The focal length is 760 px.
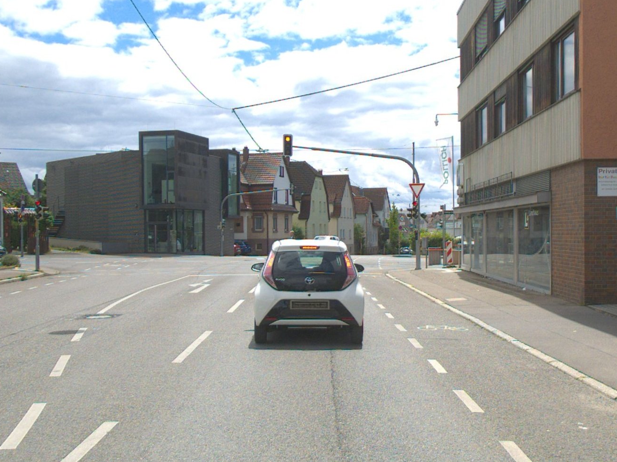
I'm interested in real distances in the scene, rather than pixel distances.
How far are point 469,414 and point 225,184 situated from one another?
67.2 m

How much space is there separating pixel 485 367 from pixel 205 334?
4.80 metres

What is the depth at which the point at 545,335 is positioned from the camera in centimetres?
1190

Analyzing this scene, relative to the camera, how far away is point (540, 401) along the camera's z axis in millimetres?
7275

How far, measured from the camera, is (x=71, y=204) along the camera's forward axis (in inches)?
2830

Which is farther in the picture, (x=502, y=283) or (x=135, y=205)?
(x=135, y=205)

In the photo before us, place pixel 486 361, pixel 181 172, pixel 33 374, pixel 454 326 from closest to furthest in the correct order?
pixel 33 374, pixel 486 361, pixel 454 326, pixel 181 172

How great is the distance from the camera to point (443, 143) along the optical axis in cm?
7482

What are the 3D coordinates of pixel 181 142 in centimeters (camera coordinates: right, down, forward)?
(-1045, -699, 6355)

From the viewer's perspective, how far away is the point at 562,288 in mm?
17790

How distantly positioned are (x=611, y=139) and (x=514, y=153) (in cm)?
626

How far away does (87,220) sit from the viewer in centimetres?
6994

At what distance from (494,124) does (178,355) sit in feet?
60.0

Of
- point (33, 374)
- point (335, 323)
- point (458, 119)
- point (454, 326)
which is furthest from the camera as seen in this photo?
point (458, 119)

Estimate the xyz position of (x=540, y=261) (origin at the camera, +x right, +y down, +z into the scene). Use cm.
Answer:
(687, 87, 2225)

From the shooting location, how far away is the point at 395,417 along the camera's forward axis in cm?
666

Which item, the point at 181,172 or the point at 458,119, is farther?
the point at 181,172

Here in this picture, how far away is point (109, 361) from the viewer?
9584mm

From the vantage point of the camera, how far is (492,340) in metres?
11.8

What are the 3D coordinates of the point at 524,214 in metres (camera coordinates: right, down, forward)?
(6.37, -0.47, 22.13)

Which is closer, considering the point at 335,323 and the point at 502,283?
the point at 335,323

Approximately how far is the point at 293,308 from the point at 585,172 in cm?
887

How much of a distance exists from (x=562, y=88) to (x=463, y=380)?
11487mm
